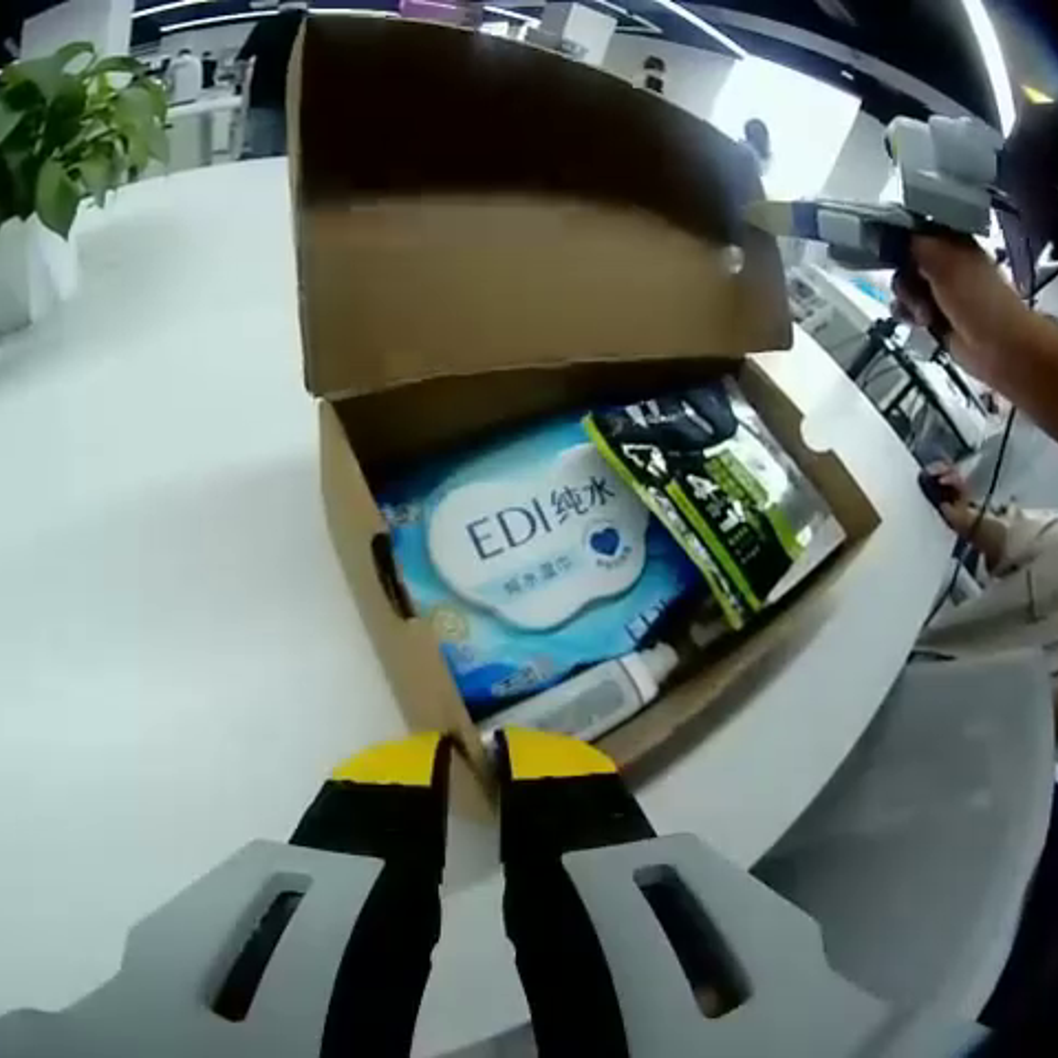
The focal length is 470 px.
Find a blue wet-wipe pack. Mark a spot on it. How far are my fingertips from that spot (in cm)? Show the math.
Where the fingertips would meet: at (465, 704), depth ≈ 12.4 cm
Blue wet-wipe pack: at (541, 571), depth ≈ 20.4 cm
Forward = object depth - fingertip depth = 20.4 - 12.4 = 8.0 cm
Right of the fingertips ≈ 3.2 cm
Down from the fingertips ≈ -3.0 cm
Distance = √(forward² + right² + down²) = √(8.0² + 3.2² + (-3.0)²) = 9.1 cm
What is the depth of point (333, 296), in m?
0.149
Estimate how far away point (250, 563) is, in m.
0.216
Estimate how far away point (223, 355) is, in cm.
29.7
